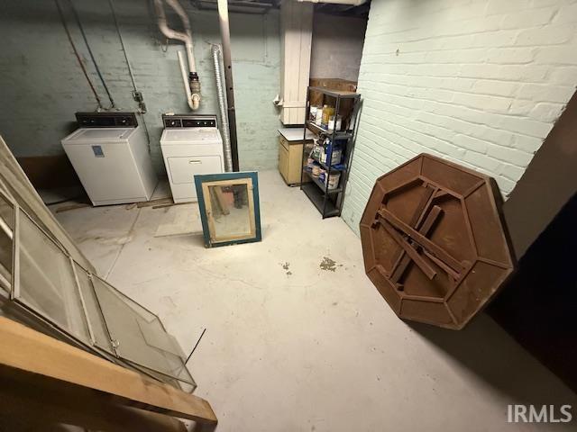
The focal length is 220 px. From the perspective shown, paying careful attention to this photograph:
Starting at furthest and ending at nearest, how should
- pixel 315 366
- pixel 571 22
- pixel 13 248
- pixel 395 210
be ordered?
pixel 395 210 → pixel 315 366 → pixel 571 22 → pixel 13 248

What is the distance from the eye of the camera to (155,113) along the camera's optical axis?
314cm

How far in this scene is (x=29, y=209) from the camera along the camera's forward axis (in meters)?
1.02

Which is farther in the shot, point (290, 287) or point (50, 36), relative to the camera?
point (50, 36)

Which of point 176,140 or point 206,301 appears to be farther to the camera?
point 176,140

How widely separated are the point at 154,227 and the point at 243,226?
1.08m

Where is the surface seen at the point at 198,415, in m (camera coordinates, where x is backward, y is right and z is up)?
(-1.06, -0.42, -0.94)

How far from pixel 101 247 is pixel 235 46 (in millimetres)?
2932

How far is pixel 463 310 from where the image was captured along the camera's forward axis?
1281 mm

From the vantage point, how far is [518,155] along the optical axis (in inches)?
44.4

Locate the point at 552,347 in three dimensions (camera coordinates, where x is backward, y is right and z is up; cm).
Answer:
(-150, 176, -88)

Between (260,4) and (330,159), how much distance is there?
2049 millimetres

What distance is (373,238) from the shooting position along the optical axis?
201 cm

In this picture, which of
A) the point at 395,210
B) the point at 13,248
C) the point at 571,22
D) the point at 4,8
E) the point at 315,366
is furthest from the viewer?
the point at 4,8

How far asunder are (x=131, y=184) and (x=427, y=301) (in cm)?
337

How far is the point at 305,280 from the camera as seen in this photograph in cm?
203

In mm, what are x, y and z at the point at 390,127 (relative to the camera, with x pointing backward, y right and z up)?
(-1927, 877, 761)

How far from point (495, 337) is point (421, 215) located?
1088mm

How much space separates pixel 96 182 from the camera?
272 centimetres

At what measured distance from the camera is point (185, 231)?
254cm

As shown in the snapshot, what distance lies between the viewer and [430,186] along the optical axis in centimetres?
151

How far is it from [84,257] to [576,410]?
10.2 ft
